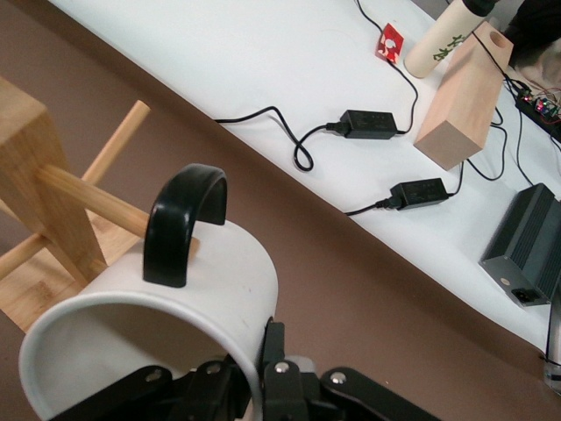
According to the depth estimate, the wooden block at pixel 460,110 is 663 mm from the camera.
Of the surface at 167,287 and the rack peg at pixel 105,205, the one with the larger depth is the rack peg at pixel 105,205.
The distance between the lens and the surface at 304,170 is 582 mm.
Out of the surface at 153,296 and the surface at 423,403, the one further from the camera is the surface at 423,403.
